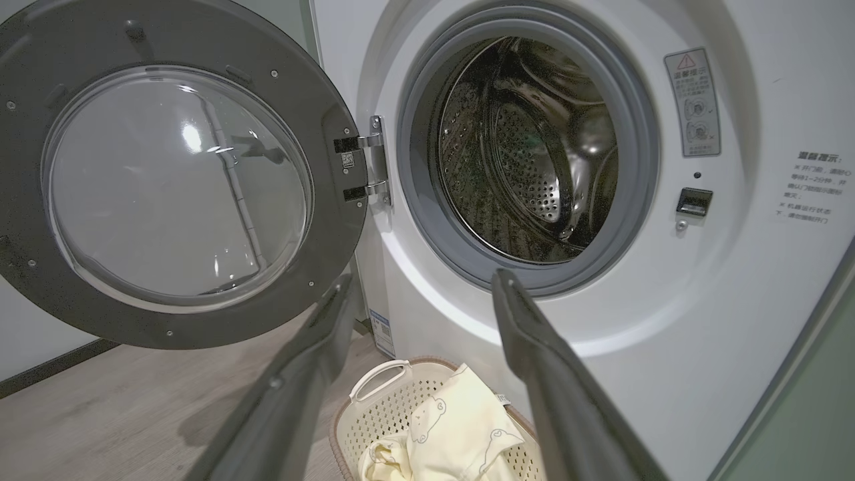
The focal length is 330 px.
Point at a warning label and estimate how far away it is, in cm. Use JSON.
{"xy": [691, 100], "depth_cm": 24.4}
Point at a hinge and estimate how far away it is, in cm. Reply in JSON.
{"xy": [374, 164], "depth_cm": 51.9}
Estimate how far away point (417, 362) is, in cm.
57.6
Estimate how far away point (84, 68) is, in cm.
31.0
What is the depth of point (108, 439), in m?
0.65
